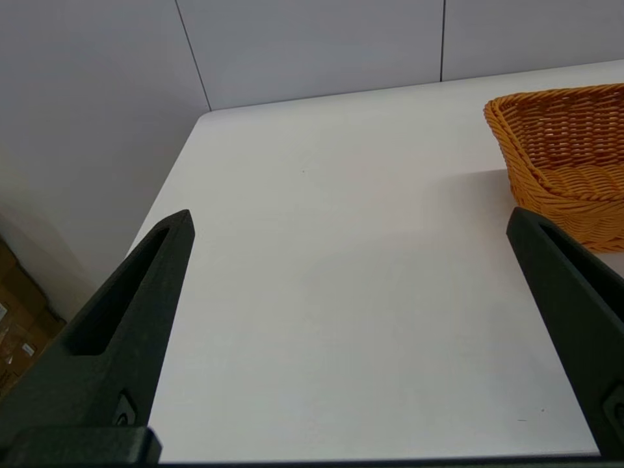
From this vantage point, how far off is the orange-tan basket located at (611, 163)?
0.447 m
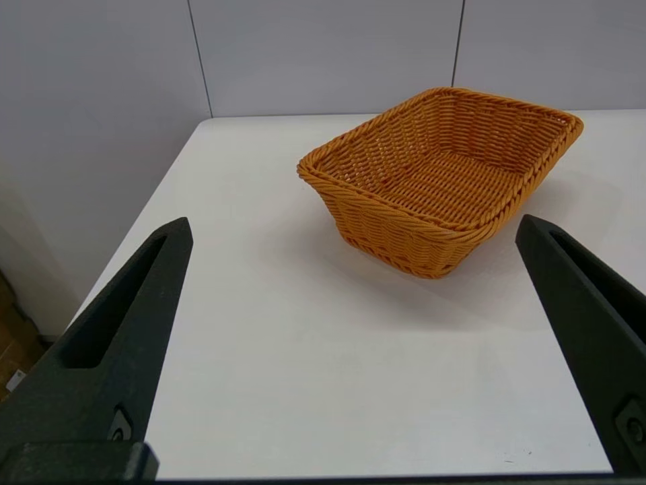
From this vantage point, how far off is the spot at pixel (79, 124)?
0.772 m
